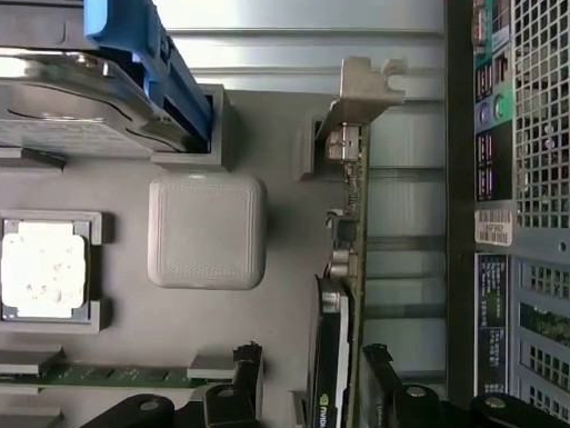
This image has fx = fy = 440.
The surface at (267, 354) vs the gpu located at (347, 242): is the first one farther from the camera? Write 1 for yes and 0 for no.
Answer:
1
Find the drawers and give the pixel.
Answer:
The camera can't see the drawers from here.
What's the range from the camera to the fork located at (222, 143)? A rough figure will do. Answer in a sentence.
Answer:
There isn't a fork in this view.
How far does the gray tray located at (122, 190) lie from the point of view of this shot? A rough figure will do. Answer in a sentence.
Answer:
From the viewpoint of this photo, the gray tray located at (122, 190) is 10 in away.
